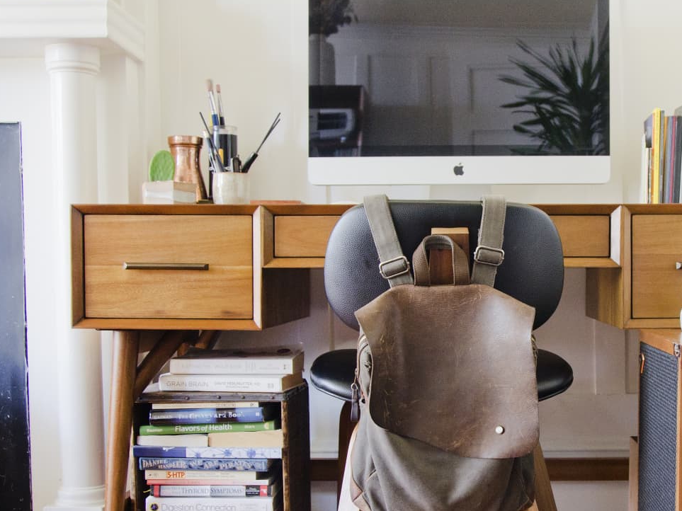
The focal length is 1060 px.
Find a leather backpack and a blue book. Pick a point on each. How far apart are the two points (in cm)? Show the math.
Leather backpack: at (445, 387), depth: about 175.2 cm
Blue book: at (204, 452), depth: about 209.2 cm
Difference in the image plane: about 50.8 cm
Depth difference = 209.2 - 175.2 = 34.0 cm
Total distance = sqrt(difference in the image plane^2 + depth difference^2) = sqrt(50.8^2 + 34.0^2) = 61.1 cm
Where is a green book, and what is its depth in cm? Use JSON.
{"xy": [208, 427], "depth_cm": 209.6}
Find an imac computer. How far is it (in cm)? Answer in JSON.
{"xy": [458, 83], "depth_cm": 228.1}
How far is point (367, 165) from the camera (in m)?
2.275
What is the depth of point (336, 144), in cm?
227.8
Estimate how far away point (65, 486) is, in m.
2.302
